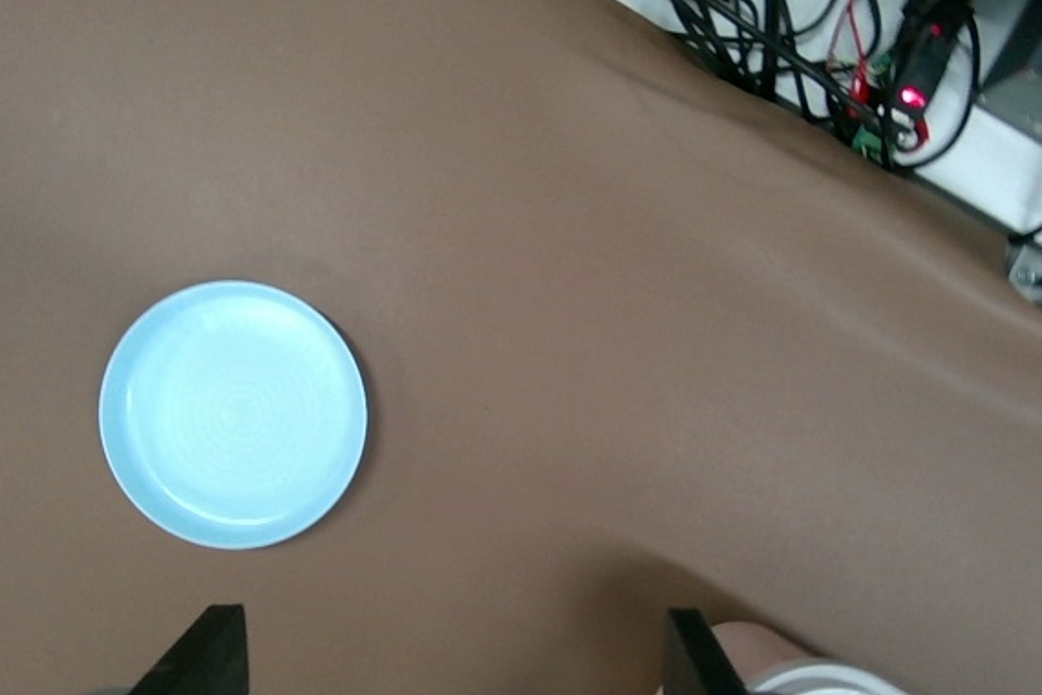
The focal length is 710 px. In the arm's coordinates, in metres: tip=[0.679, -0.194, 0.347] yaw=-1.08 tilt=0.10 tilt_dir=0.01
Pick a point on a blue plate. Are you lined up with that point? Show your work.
Blue plate: pixel (231, 397)
Spot straight below the gripper: (464, 465)
Gap right in the picture ≈ -0.165 m
Gap up in the picture ≈ 0.053 m
Picture right, in the arm's axes = (cos(yaw), sin(yaw)) = (cos(-1.08), sin(-1.08)) = (0.471, -0.882)
Picture up, in the arm's axes = (-sin(yaw), cos(yaw)) = (0.882, 0.471)
Move = gap right · picture right + gap up · picture up = -0.165 · (0.471, -0.882) + 0.053 · (0.882, 0.471) = (-0.031, 0.170) m
Goal = tip + move = (0.679, -0.194) + (-0.031, 0.170) = (0.648, -0.024) m
Length of the move = √((-0.031)² + 0.170²) = 0.173 m
Lined up (within 0.02 m)? 0.173 ≥ 0.02, so no
